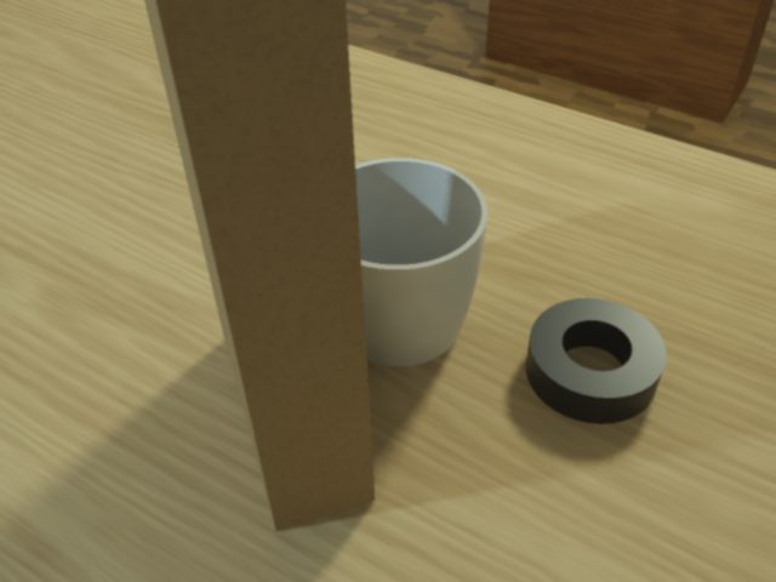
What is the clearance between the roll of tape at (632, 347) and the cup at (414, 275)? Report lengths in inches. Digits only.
1.2
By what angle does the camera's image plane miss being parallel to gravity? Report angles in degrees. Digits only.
44
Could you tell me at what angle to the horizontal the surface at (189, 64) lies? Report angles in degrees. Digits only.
90
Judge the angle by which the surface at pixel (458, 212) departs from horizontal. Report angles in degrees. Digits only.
86
